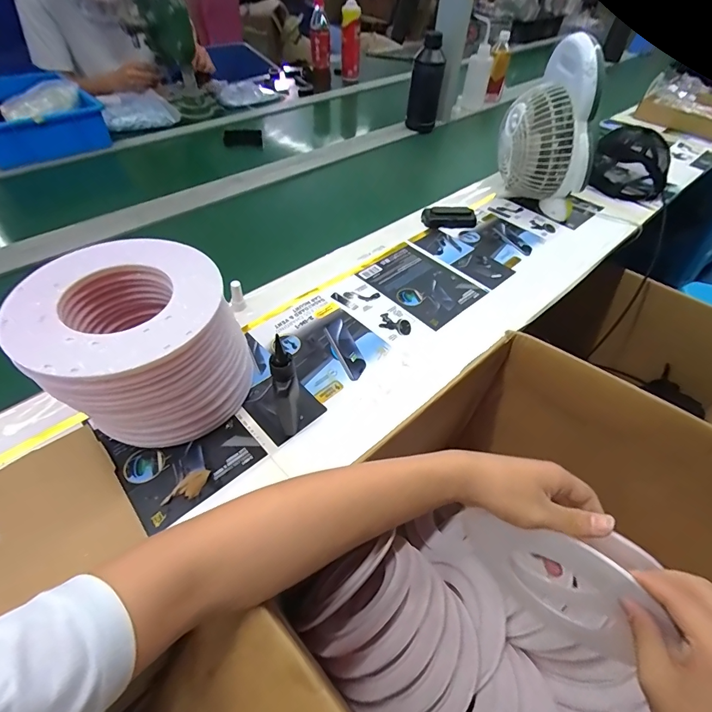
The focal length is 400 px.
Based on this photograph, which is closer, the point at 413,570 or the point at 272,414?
the point at 272,414

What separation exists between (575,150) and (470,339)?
16.72 inches

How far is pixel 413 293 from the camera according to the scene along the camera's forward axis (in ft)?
2.192

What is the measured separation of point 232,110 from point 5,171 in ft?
1.950

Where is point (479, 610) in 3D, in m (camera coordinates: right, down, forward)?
(0.177, 0.364, 0.574)

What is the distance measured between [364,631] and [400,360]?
1.179ft

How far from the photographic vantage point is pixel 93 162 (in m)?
1.104

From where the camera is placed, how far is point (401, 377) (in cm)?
55.0

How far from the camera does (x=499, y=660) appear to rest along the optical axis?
0.531m

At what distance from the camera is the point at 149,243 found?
1.562ft

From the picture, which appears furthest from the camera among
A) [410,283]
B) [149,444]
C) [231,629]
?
[410,283]

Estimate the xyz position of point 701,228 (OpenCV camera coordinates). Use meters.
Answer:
(1.390, -0.514, 1.616)

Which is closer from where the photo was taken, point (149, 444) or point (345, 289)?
point (149, 444)

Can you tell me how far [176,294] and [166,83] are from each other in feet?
2.993

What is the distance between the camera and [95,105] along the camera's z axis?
35.35 inches

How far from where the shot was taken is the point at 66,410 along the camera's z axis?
516mm

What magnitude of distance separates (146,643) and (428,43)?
119.2 cm

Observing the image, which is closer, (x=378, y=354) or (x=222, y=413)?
(x=222, y=413)

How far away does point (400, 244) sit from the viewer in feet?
2.468

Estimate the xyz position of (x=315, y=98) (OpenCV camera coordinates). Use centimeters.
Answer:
(-12.4, -79.7, 124.1)

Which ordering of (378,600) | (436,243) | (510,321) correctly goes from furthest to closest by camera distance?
1. (436,243)
2. (510,321)
3. (378,600)

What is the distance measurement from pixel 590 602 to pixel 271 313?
0.615 m

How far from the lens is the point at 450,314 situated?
25.16 inches
